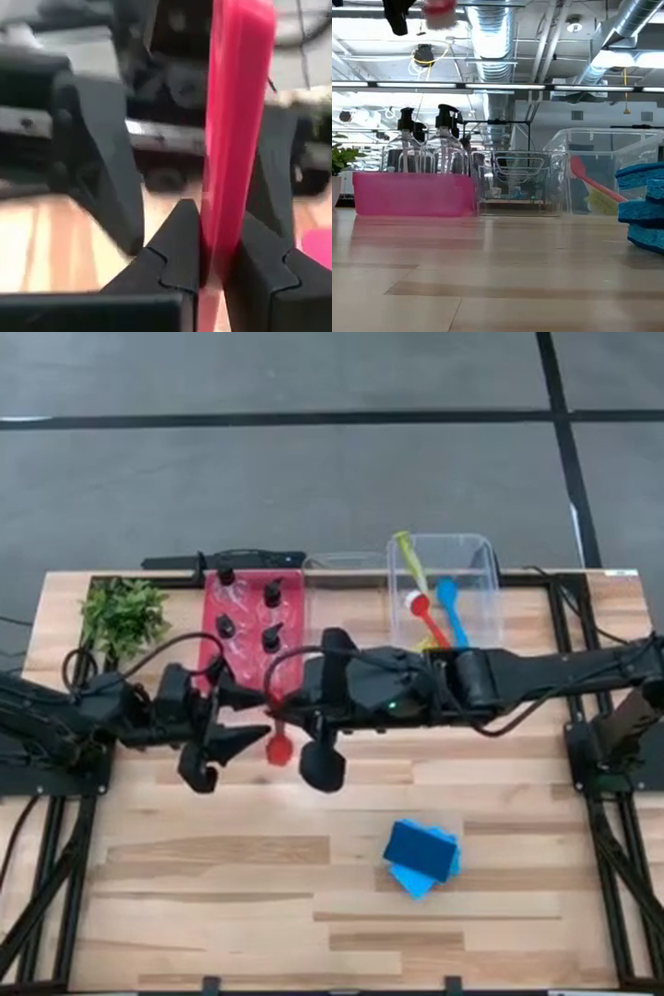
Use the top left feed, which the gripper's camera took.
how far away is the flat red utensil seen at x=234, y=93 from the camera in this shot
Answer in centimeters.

6 cm

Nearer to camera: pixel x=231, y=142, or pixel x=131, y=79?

pixel x=231, y=142

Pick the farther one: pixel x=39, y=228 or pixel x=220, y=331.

pixel x=39, y=228

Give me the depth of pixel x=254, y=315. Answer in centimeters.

7 cm

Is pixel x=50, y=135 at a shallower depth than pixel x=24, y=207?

yes

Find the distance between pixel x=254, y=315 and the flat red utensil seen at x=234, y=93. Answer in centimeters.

4 cm

